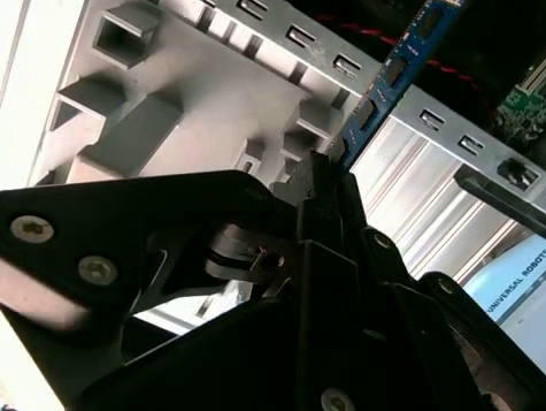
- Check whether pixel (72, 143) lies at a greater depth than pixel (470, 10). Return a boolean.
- True
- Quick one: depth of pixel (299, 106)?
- Around 35.4 cm
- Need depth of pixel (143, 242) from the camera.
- Around 8.7 cm
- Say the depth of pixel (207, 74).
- Around 35.6 cm
